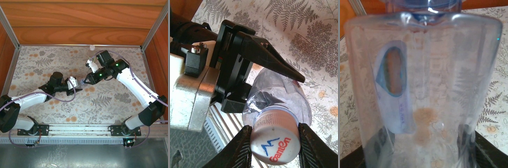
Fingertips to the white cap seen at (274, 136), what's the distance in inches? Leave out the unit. 0.6
